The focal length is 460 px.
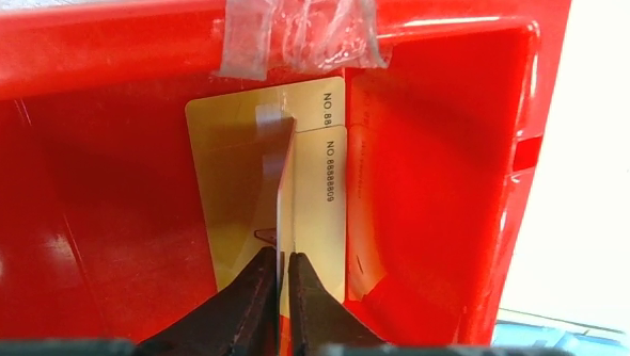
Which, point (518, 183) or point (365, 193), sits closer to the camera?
point (518, 183)

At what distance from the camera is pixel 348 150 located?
171 mm

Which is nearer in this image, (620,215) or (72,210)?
(72,210)

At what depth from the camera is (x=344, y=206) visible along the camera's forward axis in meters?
0.182

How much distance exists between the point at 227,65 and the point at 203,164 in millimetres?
91

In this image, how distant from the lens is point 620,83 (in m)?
0.211

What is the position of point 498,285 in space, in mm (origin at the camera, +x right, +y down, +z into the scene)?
(46, 27, 115)

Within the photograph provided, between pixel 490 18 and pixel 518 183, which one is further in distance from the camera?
pixel 518 183

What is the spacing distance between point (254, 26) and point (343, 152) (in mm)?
109

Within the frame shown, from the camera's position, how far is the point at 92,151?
0.139 metres

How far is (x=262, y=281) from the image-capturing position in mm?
112

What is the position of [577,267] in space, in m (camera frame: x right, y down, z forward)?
(0.150, 0.051, 0.265)

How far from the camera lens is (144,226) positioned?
0.156 metres

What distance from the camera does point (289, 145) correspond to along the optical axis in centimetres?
15.6

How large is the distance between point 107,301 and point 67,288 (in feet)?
0.050

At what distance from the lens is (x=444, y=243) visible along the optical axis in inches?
4.86

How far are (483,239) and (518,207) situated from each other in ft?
0.035

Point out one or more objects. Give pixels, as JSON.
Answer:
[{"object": "thin card", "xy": [274, 173]}]
